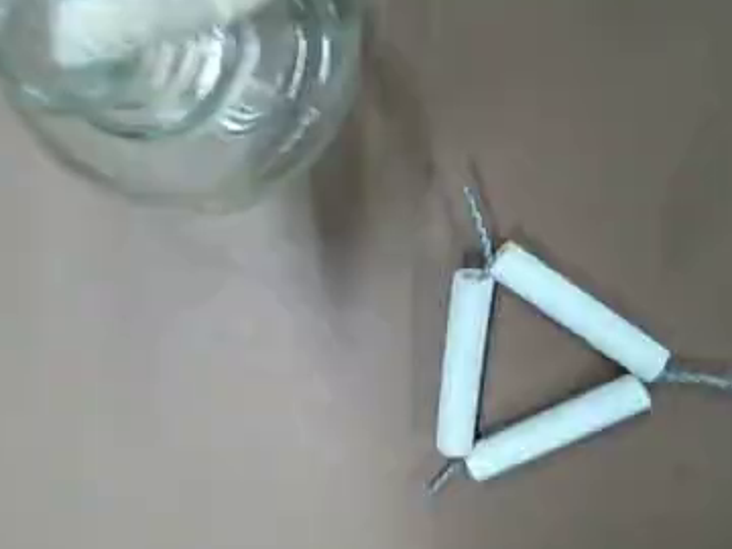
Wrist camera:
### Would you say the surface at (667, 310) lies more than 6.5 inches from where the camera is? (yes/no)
Yes.

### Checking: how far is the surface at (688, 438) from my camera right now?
~8.8 inches.

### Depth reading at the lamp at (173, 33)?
~5.0 inches.

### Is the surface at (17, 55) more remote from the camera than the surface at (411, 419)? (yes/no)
No.

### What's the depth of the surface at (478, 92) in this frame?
~8.0 inches.

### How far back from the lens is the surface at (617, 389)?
~8.6 inches.

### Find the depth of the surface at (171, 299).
~9.2 inches.

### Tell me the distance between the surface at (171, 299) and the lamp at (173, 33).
~4.6 inches.

